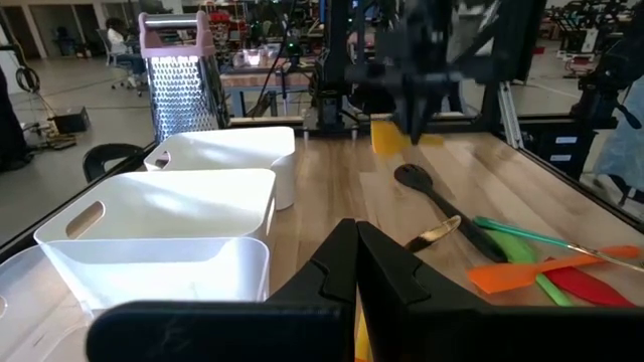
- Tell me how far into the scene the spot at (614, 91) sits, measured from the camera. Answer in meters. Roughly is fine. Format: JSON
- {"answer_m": 0.74}
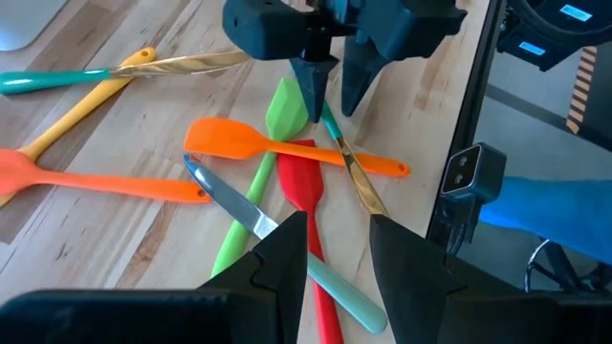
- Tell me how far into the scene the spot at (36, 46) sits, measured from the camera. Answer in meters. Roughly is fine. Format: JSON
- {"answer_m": 0.29}
